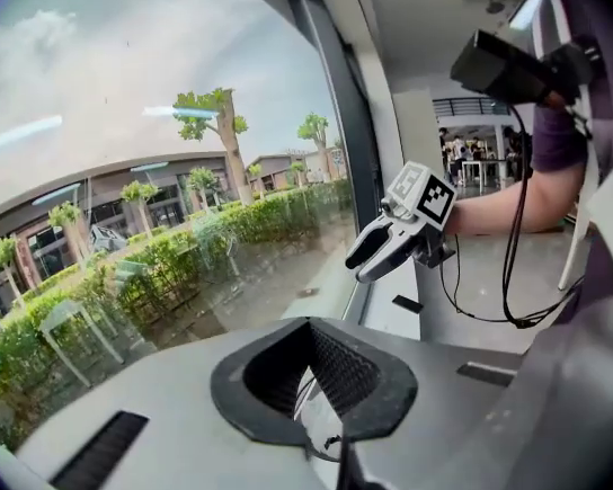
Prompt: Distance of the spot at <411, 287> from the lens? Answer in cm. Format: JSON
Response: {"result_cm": 86}

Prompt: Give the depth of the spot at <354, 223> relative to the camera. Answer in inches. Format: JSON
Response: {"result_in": 38}

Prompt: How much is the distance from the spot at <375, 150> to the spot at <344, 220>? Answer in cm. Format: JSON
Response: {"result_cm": 103}

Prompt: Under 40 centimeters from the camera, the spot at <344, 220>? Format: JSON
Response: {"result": false}

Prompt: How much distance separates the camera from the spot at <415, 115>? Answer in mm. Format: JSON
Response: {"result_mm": 1138}

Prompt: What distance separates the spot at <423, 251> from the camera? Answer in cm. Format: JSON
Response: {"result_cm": 23}

